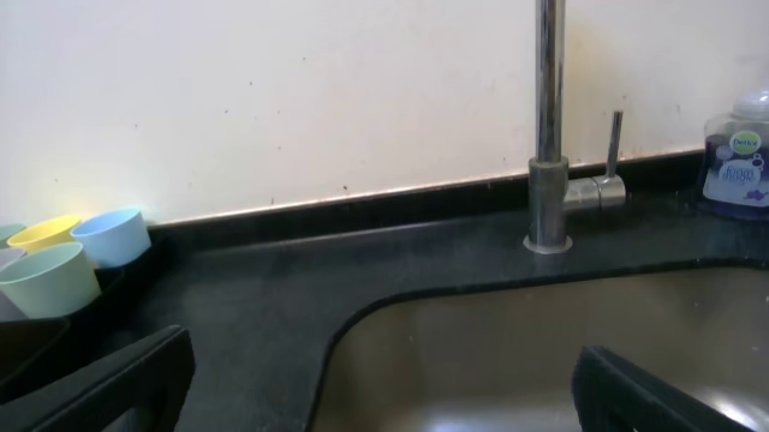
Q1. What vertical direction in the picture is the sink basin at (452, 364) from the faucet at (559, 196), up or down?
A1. down

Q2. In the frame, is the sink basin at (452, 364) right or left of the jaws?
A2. right

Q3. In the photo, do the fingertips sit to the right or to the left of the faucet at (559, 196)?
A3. left

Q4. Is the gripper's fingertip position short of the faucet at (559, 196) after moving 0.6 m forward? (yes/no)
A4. no

